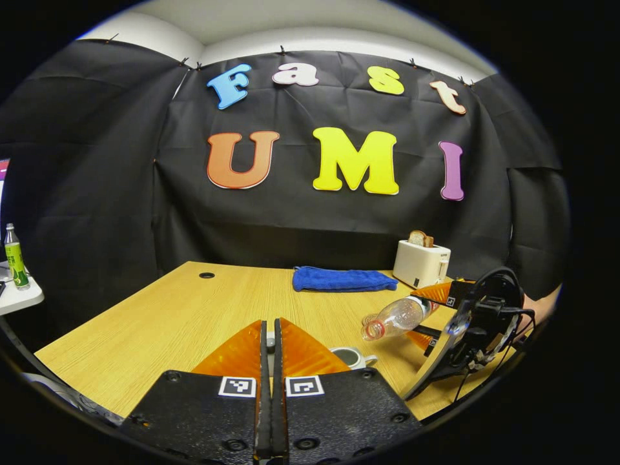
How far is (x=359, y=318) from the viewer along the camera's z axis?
0.439 metres

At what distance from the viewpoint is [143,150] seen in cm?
61.8

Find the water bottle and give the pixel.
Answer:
[396,318]

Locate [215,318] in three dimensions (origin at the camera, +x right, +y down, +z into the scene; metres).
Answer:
(-0.192, 0.209, 0.366)

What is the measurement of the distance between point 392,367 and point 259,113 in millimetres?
1082

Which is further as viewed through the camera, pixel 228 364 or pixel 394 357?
pixel 394 357

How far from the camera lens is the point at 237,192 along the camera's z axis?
772mm

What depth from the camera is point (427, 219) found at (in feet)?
2.526

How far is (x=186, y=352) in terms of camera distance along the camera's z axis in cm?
23.5

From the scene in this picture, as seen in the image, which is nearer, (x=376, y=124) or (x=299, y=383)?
(x=299, y=383)

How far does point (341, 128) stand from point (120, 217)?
3.312 feet

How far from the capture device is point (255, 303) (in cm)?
47.3

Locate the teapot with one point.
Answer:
[349,356]

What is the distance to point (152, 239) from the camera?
72.4cm

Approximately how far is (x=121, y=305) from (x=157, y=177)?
2.271 ft

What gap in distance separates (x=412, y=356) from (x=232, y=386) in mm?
367

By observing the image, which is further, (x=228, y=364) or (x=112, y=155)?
(x=112, y=155)

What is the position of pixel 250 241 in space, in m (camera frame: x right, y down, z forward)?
(-0.229, 0.038, 0.779)

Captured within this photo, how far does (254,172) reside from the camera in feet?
2.548
